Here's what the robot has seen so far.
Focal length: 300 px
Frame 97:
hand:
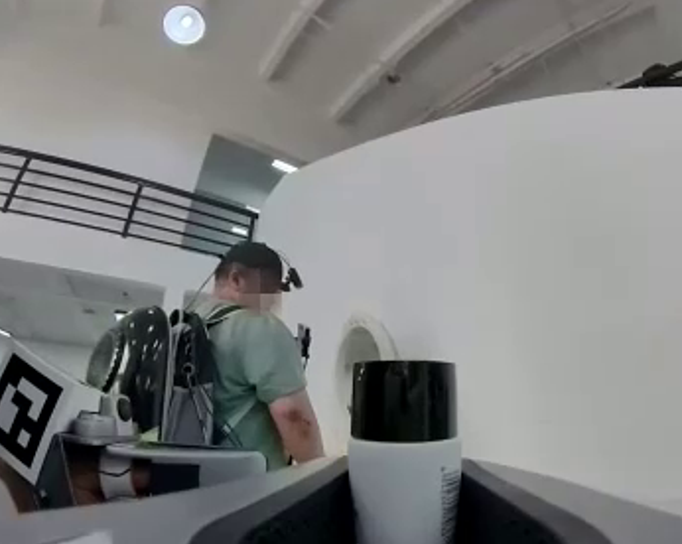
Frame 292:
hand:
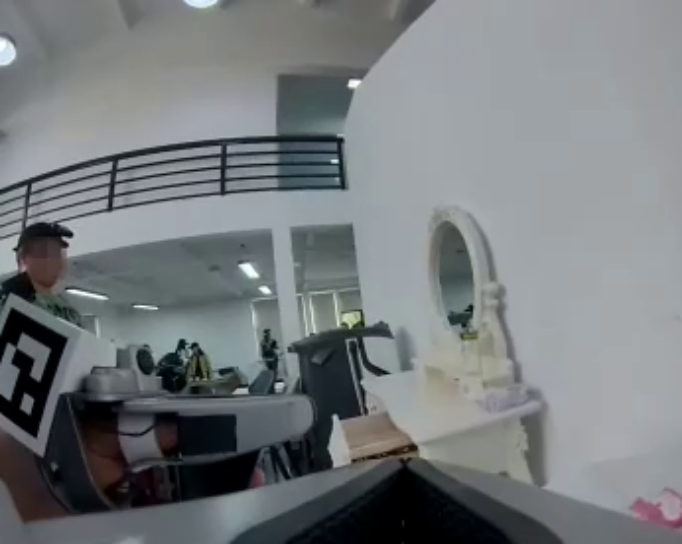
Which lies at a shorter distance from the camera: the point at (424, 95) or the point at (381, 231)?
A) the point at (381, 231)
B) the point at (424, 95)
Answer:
B
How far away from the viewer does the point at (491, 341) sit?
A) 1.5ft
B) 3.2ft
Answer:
B
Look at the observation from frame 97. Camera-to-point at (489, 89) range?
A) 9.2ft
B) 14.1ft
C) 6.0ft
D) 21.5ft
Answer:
B
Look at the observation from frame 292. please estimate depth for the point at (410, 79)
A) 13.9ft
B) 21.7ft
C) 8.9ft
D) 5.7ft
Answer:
D
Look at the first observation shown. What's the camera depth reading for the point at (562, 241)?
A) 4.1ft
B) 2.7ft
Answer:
B
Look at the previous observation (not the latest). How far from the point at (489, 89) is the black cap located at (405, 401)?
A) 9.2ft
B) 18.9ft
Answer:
B
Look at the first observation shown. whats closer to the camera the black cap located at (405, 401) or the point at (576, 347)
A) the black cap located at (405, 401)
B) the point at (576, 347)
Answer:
A
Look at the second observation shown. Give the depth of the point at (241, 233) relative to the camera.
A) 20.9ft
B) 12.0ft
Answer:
B
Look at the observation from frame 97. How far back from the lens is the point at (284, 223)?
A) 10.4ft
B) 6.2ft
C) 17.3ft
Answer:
A
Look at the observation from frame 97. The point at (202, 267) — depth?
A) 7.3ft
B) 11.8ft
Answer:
B
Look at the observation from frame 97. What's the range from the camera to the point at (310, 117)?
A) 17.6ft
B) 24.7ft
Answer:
A
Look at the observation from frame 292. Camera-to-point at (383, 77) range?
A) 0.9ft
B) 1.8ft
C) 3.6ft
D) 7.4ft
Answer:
D
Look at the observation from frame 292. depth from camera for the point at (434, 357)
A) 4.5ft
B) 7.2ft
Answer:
A
